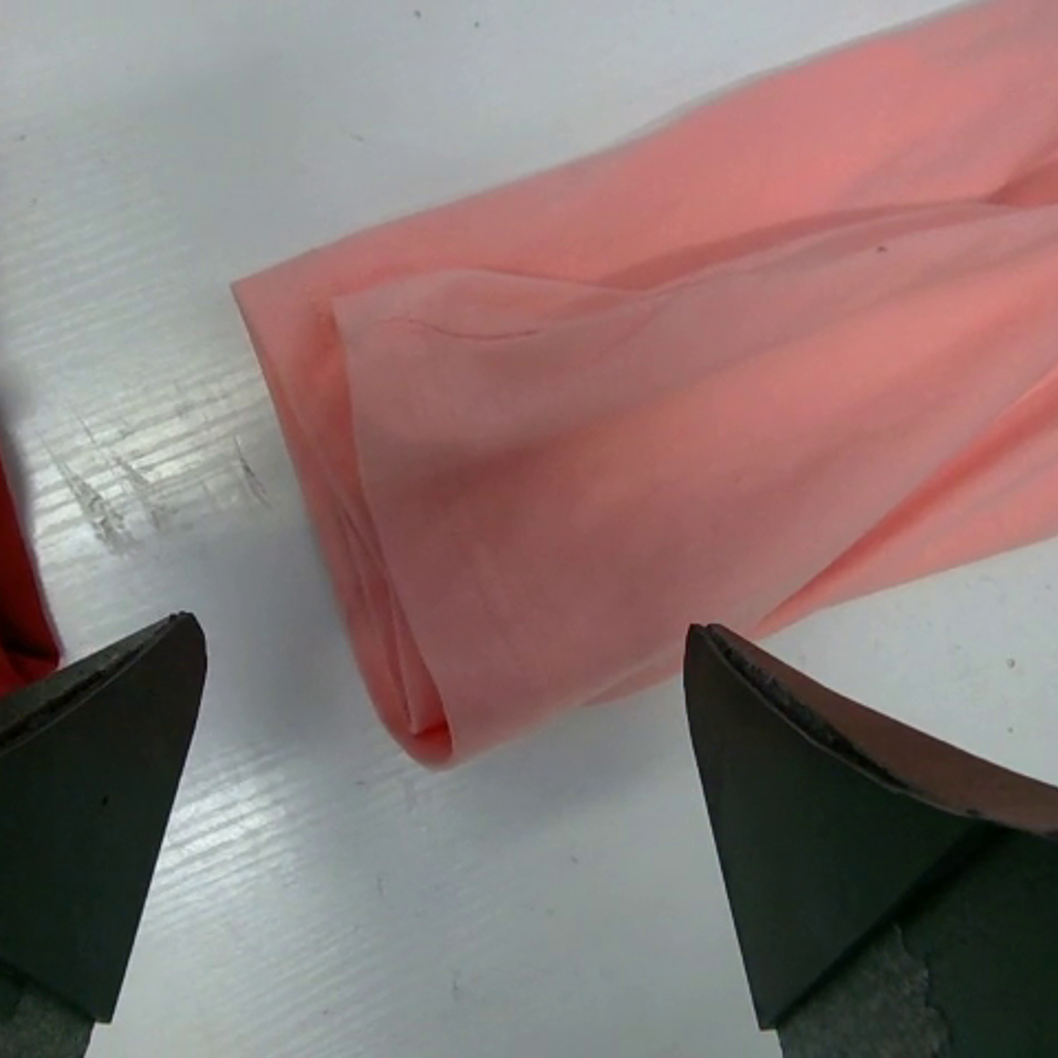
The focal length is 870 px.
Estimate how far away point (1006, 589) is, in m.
0.278
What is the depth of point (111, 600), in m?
0.222
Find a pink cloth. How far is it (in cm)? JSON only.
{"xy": [834, 340], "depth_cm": 24.1}
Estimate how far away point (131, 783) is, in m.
0.118
